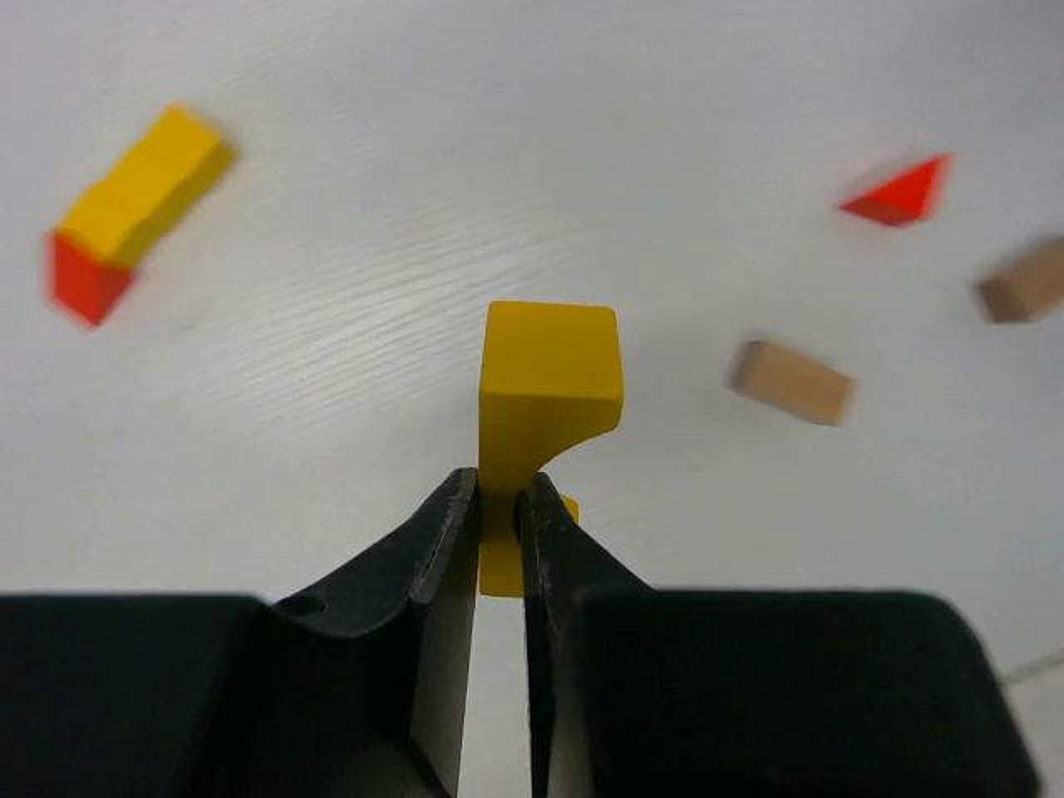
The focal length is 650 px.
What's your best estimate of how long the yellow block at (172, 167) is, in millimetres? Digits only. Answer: 77
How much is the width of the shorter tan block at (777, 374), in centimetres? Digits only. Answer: 2.7
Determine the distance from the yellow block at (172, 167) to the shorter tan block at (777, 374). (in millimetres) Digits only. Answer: 285
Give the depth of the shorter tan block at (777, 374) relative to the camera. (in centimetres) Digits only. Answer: 30.1
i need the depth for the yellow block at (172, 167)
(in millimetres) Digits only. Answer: 279
